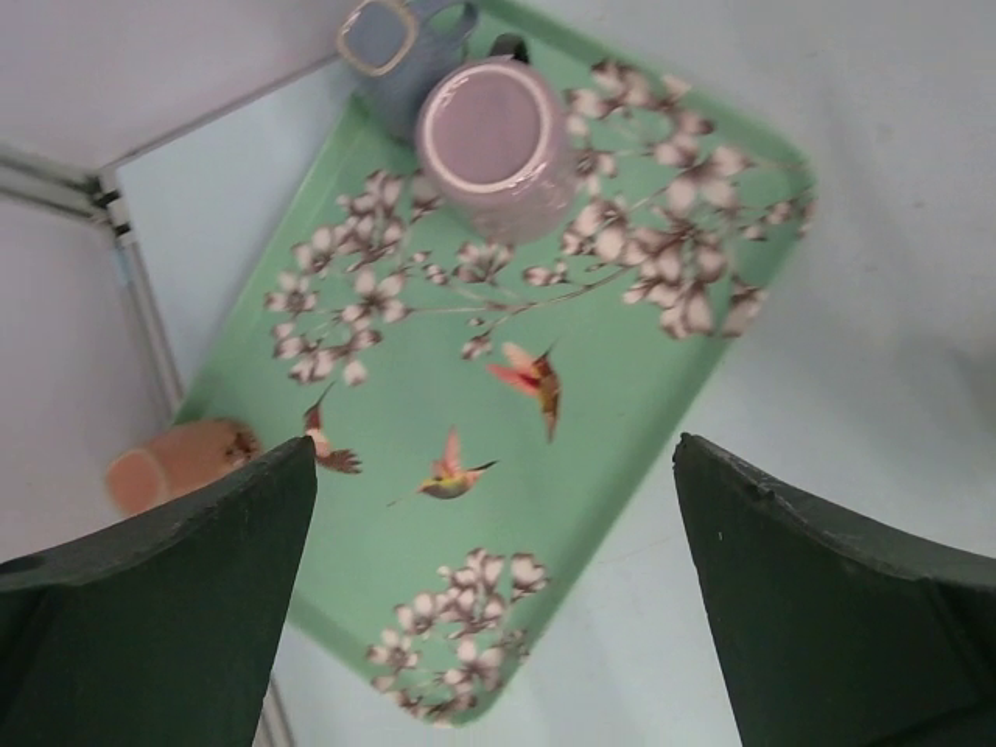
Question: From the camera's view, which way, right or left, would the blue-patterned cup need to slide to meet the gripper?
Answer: Right.

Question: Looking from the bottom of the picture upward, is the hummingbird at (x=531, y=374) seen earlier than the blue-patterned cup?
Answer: Yes.

